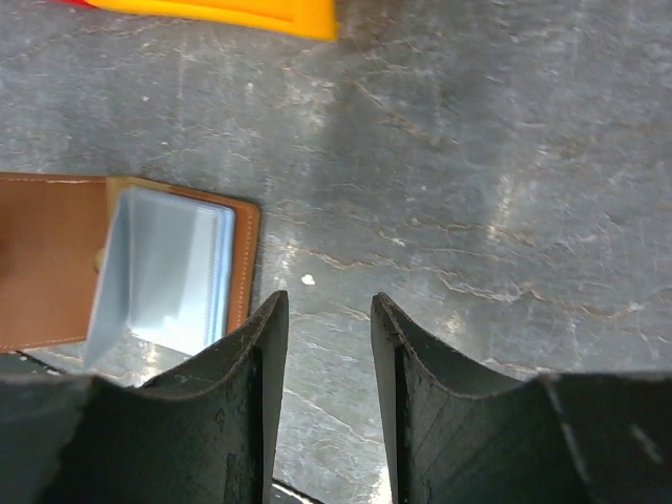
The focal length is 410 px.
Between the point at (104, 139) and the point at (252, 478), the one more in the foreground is the point at (252, 478).
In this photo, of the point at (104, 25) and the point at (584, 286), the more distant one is the point at (104, 25).
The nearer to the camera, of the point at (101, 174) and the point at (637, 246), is the point at (637, 246).
